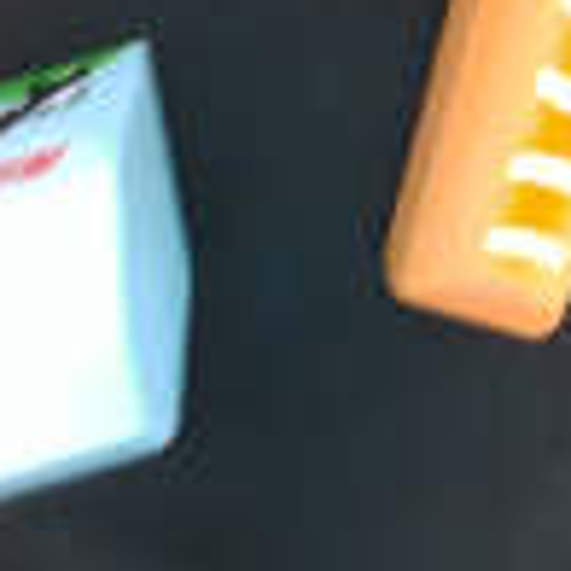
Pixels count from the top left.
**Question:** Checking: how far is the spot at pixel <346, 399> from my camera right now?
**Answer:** 23.1 cm

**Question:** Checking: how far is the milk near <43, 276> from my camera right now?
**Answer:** 14.0 cm

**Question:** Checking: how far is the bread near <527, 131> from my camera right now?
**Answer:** 17.2 cm

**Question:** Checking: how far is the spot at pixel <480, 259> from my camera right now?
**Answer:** 18.3 cm

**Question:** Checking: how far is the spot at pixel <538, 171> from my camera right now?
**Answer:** 17.5 cm

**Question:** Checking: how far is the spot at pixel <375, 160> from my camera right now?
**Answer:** 20.3 cm

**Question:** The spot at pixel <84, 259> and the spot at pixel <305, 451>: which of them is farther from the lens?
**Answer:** the spot at pixel <305, 451>

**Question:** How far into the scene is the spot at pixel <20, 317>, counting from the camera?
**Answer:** 14.2 cm

